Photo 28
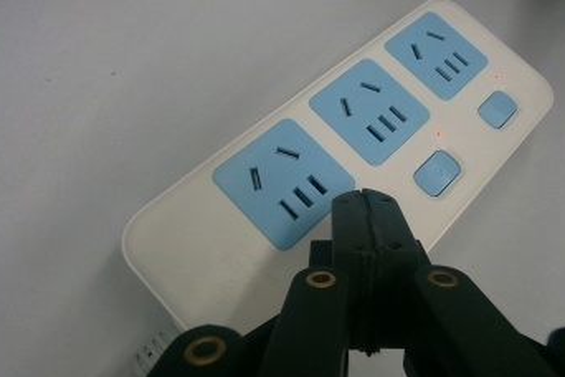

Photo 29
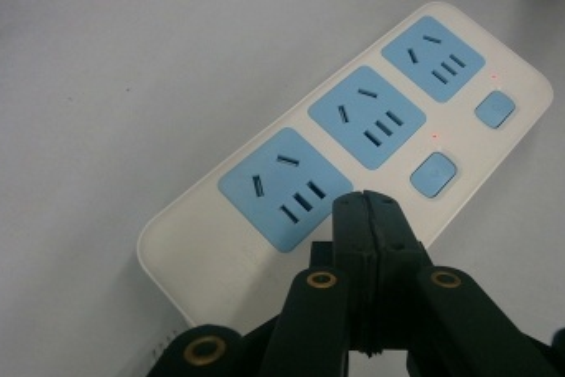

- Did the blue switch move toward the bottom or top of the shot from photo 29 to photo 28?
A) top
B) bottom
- B)
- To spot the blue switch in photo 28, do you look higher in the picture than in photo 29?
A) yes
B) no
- B)
